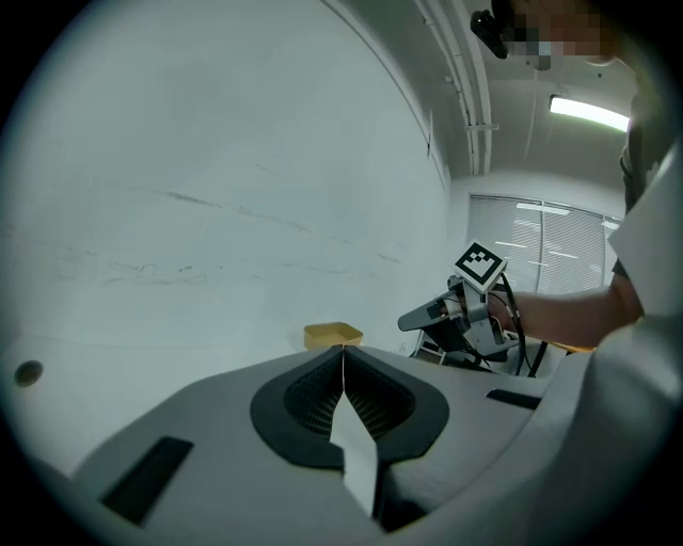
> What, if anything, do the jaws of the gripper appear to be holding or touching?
A thin white piece of material
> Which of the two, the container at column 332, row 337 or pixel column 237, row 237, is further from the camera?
The container at column 332, row 337.
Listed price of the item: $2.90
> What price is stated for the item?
The stated price of the item is $2.90.
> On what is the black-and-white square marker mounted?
On the handheld device
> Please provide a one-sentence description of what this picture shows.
A wide-angle view from a gripper shows a pale surface with dark scuff marks, a small yellowish container, and a person at the right holding a device with a black-and-white square marker on it.
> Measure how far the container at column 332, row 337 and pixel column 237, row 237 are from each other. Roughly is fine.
0.40 metres.
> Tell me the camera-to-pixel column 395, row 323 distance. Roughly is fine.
1.15 metres.
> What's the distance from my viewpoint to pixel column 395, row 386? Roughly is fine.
0.06 metres.
